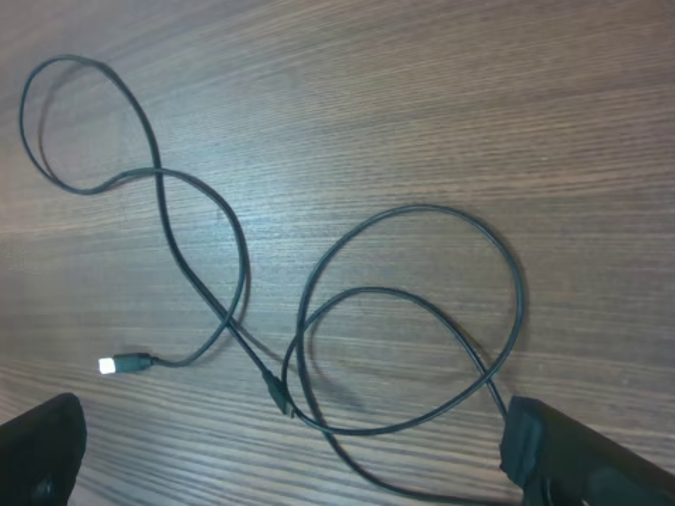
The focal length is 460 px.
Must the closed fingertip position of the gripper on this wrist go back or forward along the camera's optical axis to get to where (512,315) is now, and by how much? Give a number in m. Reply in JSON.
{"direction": "forward", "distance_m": 0.161}

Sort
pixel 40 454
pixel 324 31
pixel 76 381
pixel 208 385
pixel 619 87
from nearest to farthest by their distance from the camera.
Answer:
pixel 40 454 < pixel 619 87 < pixel 324 31 < pixel 208 385 < pixel 76 381

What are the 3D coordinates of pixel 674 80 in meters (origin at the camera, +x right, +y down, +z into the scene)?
(0.160, -0.082, 0.229)

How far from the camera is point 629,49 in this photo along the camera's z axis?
0.775 ft

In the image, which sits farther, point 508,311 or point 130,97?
point 130,97

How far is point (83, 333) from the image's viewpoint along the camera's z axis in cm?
39.0

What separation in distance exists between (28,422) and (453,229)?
233 mm

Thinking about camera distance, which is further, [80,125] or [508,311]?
[80,125]

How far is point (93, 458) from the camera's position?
1.259 ft

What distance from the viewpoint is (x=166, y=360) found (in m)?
0.351

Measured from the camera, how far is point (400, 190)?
11.02 inches

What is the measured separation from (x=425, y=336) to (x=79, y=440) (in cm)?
21.2

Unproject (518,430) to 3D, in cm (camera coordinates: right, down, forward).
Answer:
(3.6, 3.6, 9.4)

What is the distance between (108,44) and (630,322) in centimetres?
43.3

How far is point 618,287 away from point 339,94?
19.2 centimetres

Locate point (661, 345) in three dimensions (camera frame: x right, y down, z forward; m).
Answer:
(0.155, 0.044, 0.230)

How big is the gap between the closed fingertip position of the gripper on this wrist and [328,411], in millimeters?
214

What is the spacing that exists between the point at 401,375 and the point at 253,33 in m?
0.256

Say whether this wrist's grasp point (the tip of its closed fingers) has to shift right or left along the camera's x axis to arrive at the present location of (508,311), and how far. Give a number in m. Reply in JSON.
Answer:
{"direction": "right", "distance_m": 0.101}

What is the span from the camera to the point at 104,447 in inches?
14.89

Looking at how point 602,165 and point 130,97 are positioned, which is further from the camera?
point 130,97

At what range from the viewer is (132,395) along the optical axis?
1.200 feet

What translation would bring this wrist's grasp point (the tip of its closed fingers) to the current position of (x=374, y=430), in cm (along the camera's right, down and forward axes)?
(2.9, 6.7, 16.9)

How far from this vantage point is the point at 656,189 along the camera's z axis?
0.231 m

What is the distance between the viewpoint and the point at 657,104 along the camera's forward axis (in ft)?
0.760

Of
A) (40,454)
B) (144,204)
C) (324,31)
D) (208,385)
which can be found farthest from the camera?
(144,204)

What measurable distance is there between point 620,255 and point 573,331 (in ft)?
0.145
